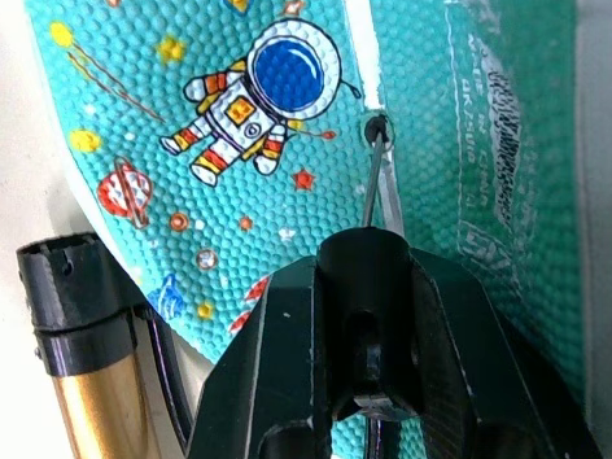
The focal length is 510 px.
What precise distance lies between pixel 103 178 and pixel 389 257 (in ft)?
0.202

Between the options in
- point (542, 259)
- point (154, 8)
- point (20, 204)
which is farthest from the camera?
point (20, 204)

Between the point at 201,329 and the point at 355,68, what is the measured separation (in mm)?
67

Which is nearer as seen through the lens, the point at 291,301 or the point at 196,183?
the point at 291,301

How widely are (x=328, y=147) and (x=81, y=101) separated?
2.05 inches

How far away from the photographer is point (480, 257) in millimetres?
92

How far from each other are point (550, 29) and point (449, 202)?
0.147ft

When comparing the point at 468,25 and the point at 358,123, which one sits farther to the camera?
the point at 358,123

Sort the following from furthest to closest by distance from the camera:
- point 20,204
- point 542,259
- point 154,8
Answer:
point 20,204, point 154,8, point 542,259

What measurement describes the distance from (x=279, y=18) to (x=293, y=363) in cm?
7.4

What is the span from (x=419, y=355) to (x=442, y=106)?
0.047 meters

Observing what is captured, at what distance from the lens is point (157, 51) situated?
0.103 metres

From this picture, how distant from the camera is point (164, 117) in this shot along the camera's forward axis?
0.108 metres

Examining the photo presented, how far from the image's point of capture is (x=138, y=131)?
0.353ft

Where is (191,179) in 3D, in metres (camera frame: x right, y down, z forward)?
(-0.025, -0.011, 0.112)

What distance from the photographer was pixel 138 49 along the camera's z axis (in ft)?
0.332

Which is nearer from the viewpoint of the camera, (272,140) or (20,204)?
(272,140)

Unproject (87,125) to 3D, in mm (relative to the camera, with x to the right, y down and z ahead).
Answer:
(-45, -21, 105)

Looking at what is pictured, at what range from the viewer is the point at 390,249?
0.294 ft

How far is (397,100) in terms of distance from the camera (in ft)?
0.350

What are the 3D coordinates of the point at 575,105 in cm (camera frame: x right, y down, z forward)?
(3.1, -1.4, 5.8)

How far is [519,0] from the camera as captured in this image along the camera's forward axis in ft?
0.213

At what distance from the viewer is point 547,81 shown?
0.062 metres
